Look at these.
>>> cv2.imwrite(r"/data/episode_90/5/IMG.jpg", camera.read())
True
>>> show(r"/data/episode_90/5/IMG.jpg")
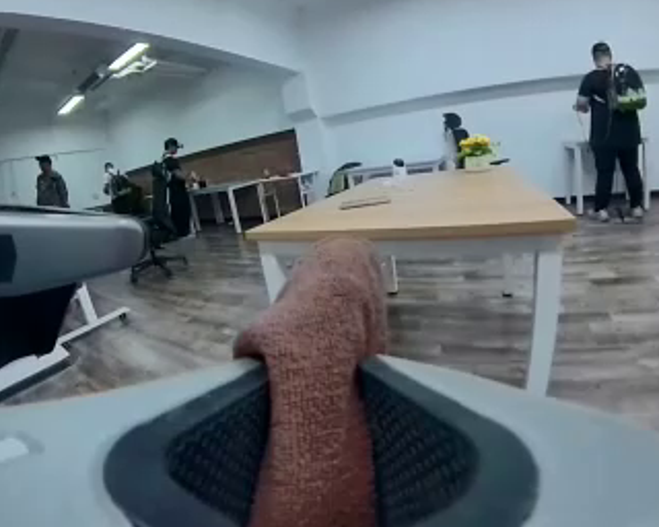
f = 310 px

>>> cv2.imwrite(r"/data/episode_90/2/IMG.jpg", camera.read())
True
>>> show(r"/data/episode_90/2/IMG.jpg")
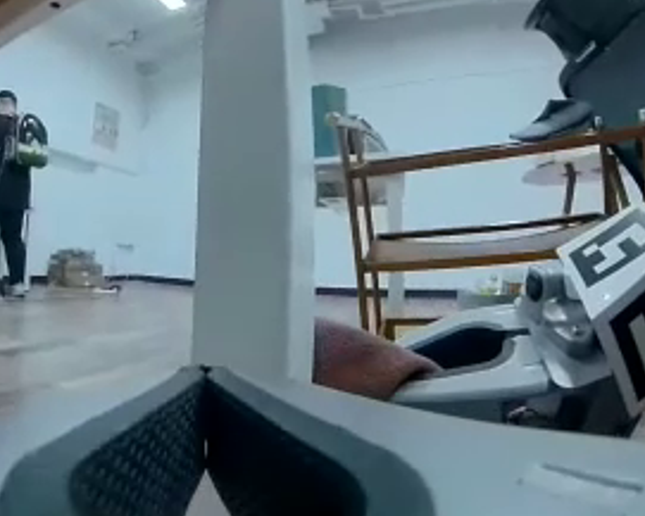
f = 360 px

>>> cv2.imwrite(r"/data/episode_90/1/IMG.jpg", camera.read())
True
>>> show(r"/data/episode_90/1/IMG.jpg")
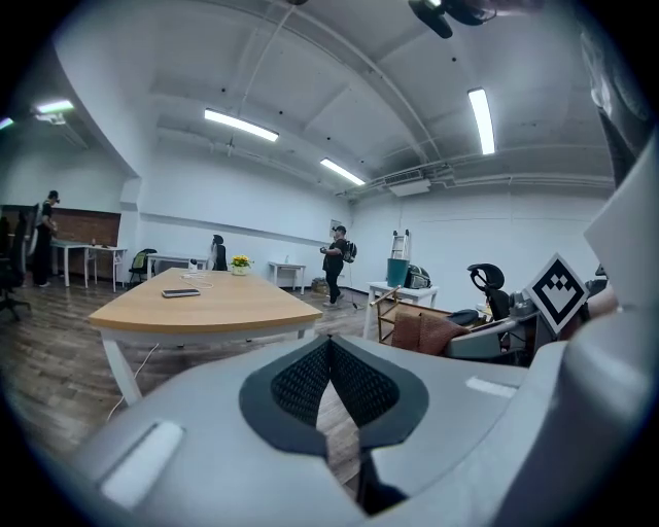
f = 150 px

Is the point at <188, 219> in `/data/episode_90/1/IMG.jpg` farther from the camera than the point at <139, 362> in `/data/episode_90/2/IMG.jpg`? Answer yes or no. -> yes
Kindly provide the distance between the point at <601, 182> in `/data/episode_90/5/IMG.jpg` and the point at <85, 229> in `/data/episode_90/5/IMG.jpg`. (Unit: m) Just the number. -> 3.45
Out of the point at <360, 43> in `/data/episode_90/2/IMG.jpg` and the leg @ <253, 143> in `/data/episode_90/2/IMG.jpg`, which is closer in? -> leg @ <253, 143> in `/data/episode_90/2/IMG.jpg`
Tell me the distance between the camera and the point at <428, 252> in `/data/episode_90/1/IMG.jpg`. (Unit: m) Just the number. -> 3.27
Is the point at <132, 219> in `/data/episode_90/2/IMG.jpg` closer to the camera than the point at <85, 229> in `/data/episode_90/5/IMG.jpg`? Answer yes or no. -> no
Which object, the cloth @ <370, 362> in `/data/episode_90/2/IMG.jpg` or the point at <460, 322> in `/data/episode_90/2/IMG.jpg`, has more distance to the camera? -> point at <460, 322> in `/data/episode_90/2/IMG.jpg`
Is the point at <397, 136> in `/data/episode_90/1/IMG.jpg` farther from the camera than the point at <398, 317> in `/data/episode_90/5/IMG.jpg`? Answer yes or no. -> yes
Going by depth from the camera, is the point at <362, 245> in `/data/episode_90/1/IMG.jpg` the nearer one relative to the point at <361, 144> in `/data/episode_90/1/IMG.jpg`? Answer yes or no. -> no
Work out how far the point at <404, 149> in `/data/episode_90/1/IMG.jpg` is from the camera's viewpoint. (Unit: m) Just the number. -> 2.56
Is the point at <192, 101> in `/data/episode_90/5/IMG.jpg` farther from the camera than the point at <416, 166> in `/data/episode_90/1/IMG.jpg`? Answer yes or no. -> yes
